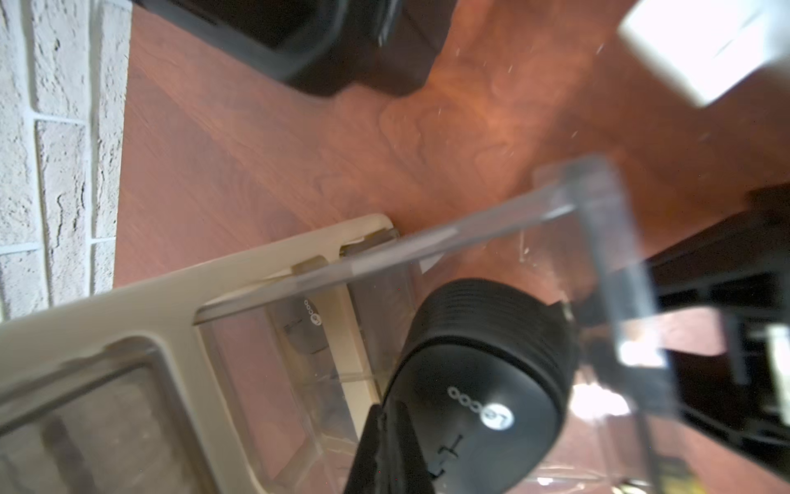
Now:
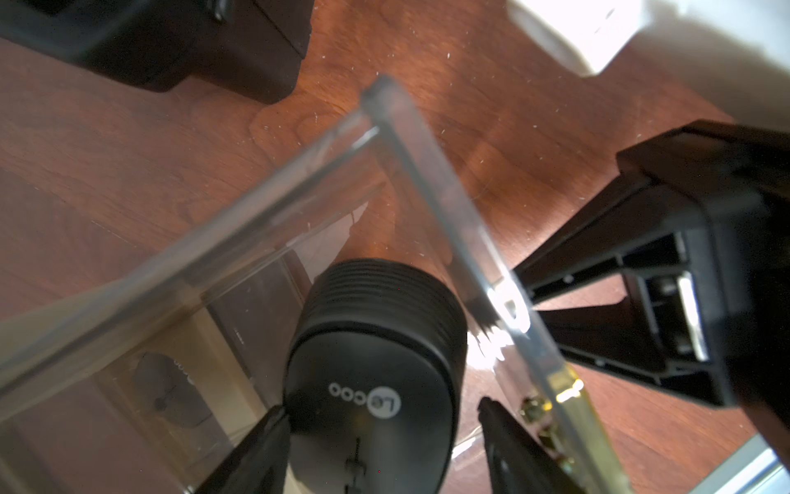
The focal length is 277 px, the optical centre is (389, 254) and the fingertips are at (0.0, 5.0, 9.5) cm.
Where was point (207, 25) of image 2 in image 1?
[371, 50]
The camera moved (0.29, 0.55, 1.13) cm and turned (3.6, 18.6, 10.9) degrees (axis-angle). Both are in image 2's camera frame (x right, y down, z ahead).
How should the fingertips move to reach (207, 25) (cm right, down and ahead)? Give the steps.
In image 1: (371, 50)
Lens distortion: small
Corrected for the turn = (371, 50) rotated by (-3.6, -18.6, -10.9) degrees = (238, 73)
Disparity in y = 73 - 25 = 48 px
Pixels from centre = 73 - 254 = -181 px
Depth = (focal length * move down - pixels from centre * move ahead) / disparity = (277 * 0.55 - (-181) * 1.13) / 48 = (152.35 - (-204.53)) / 48 = 356.88 / 48 = 7.4 cm
Right of the camera ~ -4.9 cm
Down from the camera ~ -5.8 cm
Offset = (right, down, depth) - fingertips = (-4.9, -5.8, 7.4) - (0.0, 5.0, 9.5) = (-4.9, -10.8, -2.1) cm
Between the fingers? no
